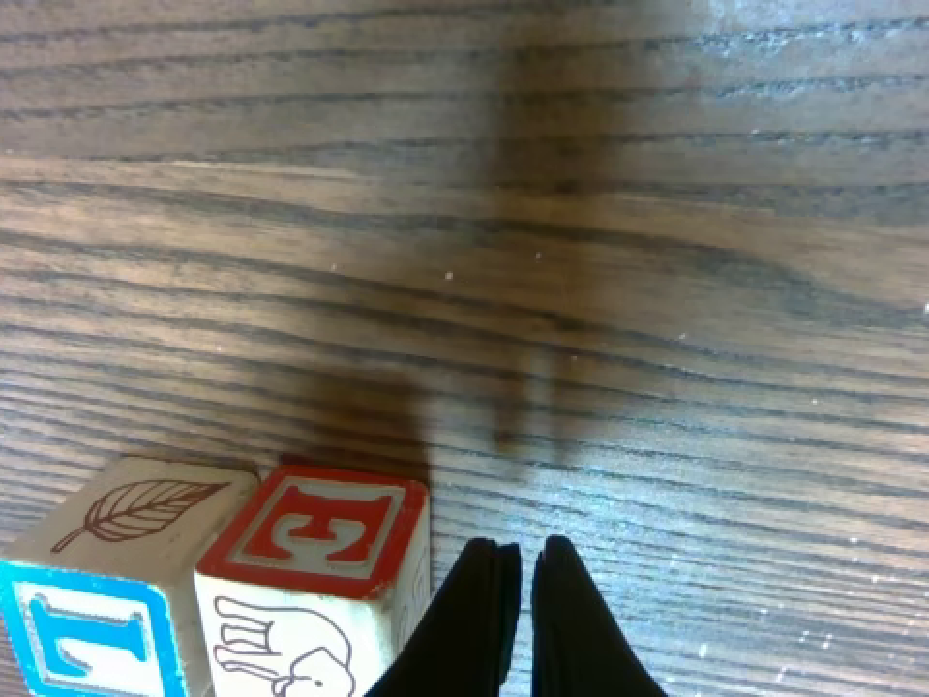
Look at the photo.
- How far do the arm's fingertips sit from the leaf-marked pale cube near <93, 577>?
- Approximately 6.0 cm
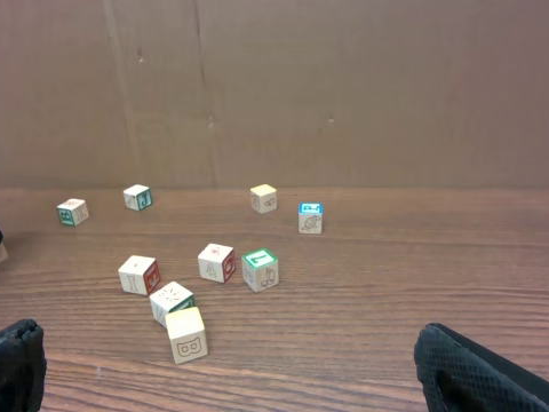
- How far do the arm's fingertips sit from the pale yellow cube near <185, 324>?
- Approximately 23.4 cm
